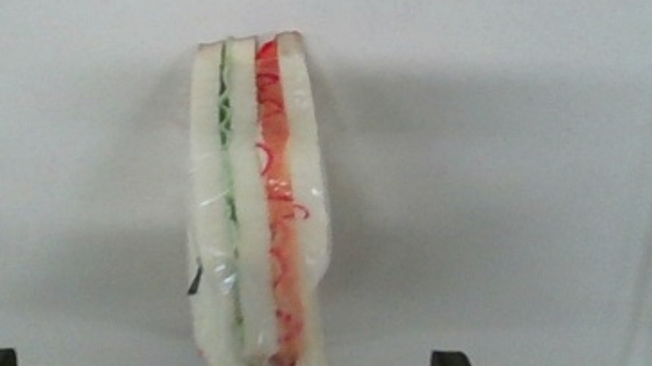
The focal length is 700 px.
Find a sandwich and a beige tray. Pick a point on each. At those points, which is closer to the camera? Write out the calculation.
Sandwich: at (259, 228), depth: about 25.4 cm
Beige tray: at (528, 183), depth: about 33.4 cm
Comparison: 25.4 < 33.4
Closer: sandwich
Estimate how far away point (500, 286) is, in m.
0.347
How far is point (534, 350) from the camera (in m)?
0.357
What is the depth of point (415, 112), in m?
0.322
